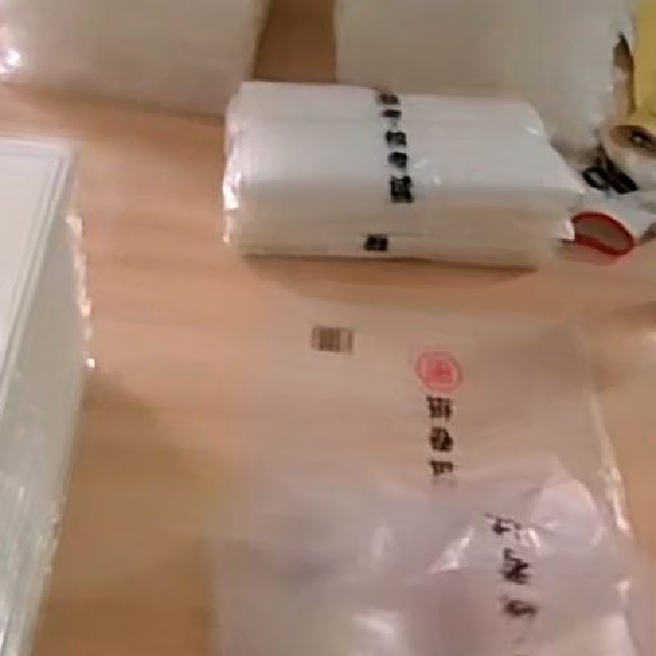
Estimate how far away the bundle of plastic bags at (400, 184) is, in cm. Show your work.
Endpoints: (223, 166), (583, 187)
True size ≈ 33.7 cm
Apparent size = √((583 − 223)² + (187 − 166)²) = 361 px
Focal length ≈ 970 px
Distance from the camera = focal length × true size / apparent size = 970 × 33.7 / 361 = 90.6 cm
